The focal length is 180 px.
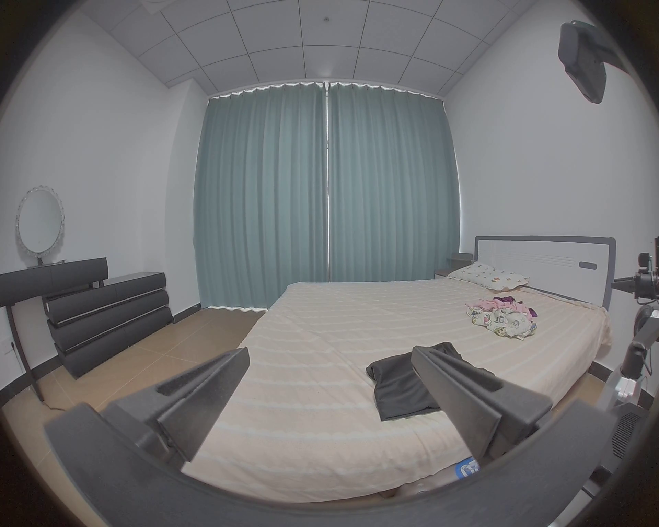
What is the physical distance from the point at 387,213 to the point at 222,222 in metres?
1.897

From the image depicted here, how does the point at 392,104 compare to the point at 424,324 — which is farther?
the point at 392,104

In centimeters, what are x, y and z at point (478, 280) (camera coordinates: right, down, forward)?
(128.8, 14.7, 124.8)

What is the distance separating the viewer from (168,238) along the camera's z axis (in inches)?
56.66

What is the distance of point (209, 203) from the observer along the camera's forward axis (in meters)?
1.823

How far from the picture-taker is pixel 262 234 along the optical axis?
1.902m

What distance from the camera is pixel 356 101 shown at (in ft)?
5.703

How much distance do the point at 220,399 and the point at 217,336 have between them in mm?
1674

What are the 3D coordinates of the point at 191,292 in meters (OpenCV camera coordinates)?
(-1.625, 0.346, 1.783)

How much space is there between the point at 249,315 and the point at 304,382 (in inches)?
67.05

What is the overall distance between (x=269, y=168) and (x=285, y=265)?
43.61 inches

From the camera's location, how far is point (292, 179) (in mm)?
1836

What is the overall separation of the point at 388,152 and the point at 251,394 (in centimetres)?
236.4

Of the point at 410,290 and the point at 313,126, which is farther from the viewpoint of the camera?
the point at 313,126

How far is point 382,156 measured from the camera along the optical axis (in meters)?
1.835

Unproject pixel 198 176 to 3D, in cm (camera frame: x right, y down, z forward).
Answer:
(-158.9, -106.3, 176.5)

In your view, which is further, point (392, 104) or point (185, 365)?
point (392, 104)

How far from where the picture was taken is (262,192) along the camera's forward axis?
184.2 centimetres

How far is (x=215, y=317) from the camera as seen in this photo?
1734 millimetres

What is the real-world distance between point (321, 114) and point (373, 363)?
2430 millimetres

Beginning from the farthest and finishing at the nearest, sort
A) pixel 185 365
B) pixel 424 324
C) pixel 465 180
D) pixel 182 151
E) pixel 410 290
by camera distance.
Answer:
pixel 465 180
pixel 182 151
pixel 410 290
pixel 185 365
pixel 424 324

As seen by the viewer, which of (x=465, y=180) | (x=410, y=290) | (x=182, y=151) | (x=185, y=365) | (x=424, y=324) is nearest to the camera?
(x=424, y=324)

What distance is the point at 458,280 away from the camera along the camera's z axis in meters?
1.480
